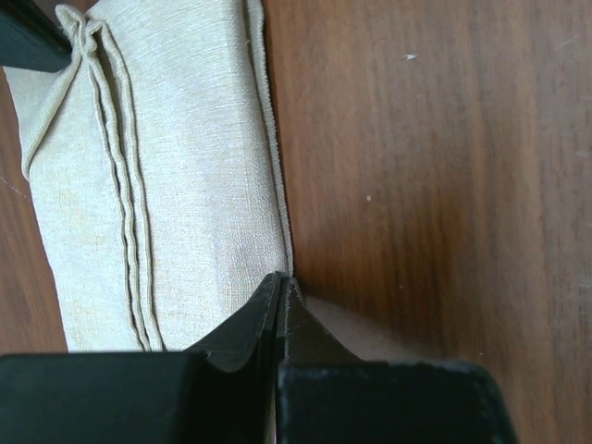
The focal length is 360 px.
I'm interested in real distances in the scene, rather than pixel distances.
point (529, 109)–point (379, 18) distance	0.056 metres
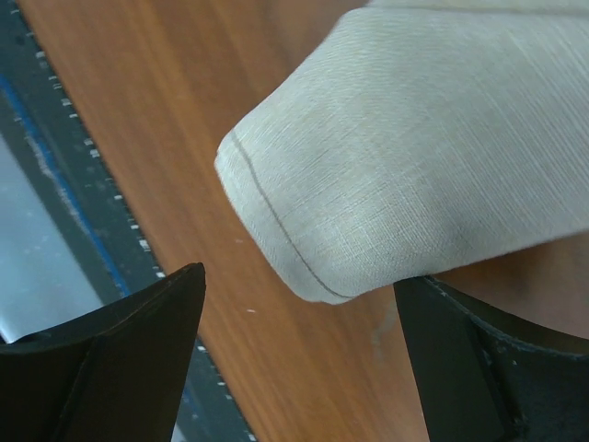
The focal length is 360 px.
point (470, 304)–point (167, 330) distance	0.087 metres
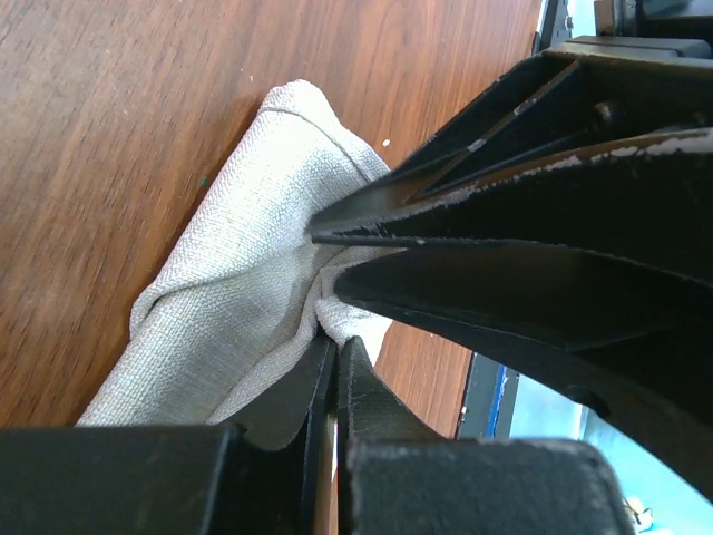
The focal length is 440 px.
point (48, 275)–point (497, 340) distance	0.099 metres
